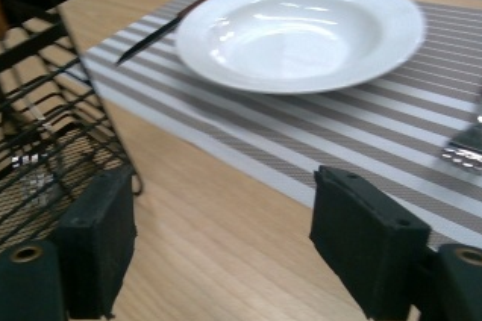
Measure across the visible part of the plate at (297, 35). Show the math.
Real size ≈ 19.9 cm
Opposite edges: (175, 41), (422, 41)
Size in the image = 422 - 175 = 247 px
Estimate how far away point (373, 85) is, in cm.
27.0
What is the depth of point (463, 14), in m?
0.316
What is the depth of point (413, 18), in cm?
26.8
